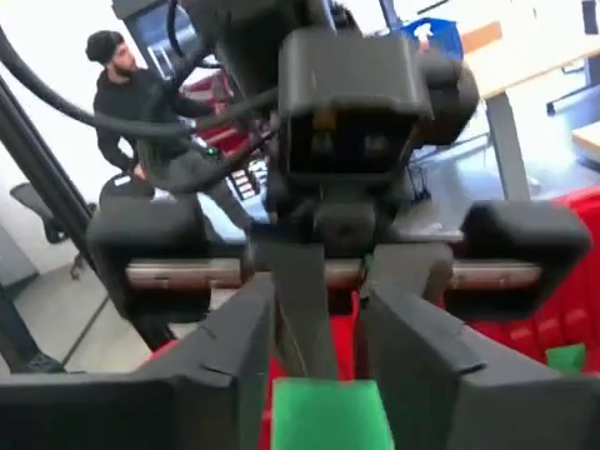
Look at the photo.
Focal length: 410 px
<question>Work out how far pixel [269, 75] is from the camera's viewpoint. In centimetres, please. Digits only.</question>
<answer>19.3</answer>
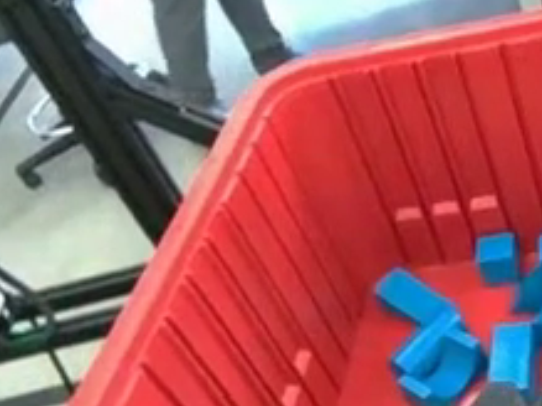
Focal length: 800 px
<question>Work out how far pixel [506, 337] is from the camera's viewpoint. In centimetres, please. Digits only.</question>
<answer>46.2</answer>
